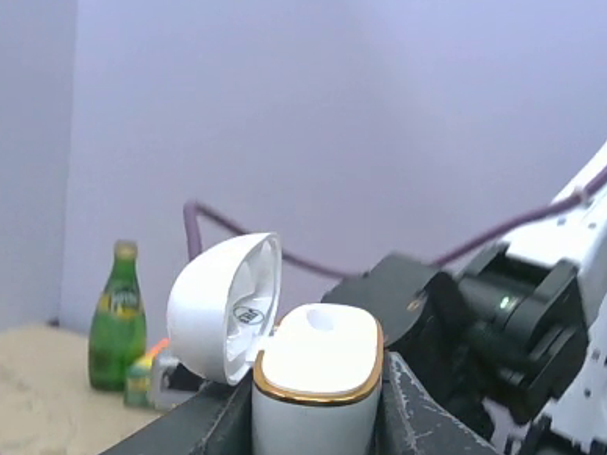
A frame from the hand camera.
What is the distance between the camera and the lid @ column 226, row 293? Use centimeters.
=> 10.4 cm
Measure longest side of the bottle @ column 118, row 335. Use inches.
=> 7.3 in
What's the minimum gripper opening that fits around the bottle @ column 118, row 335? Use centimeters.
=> 5.8 cm
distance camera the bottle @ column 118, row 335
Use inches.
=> 29.0 in
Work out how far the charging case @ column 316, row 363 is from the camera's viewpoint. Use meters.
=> 0.110 m
